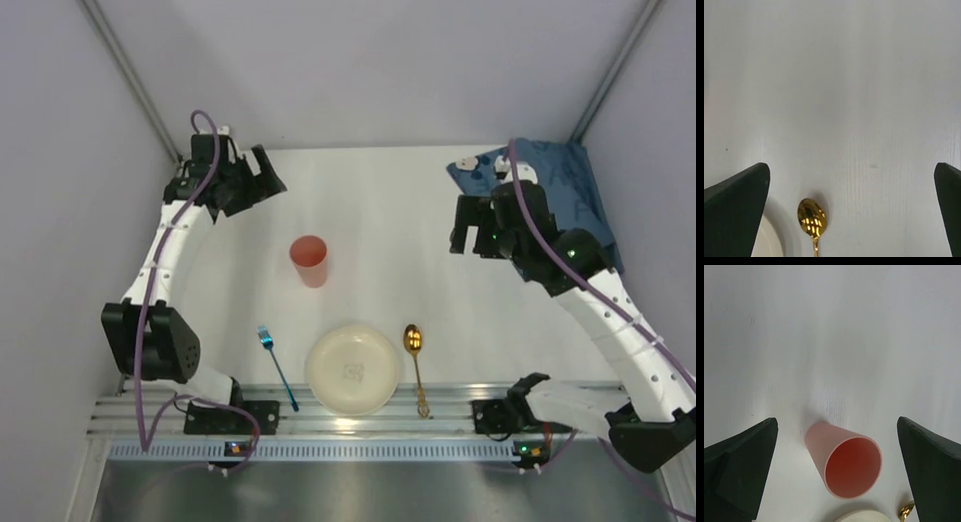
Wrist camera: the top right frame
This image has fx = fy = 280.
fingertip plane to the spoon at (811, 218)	7.7 cm.
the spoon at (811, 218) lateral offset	6.2 cm left.
